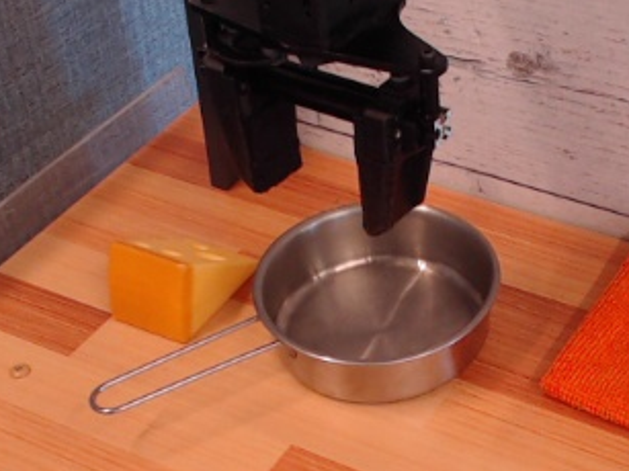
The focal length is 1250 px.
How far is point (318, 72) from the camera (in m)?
0.42
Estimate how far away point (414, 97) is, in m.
0.40
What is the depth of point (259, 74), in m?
0.43
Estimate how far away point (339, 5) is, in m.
0.39
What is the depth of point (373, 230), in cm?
43.5
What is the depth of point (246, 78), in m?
0.43
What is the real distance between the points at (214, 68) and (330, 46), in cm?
5.2
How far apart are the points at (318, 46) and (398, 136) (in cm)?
3.8
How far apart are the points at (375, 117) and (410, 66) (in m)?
0.02
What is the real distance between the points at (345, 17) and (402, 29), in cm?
2.0
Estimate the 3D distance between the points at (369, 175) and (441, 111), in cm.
3.3
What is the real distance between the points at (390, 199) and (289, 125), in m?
0.07
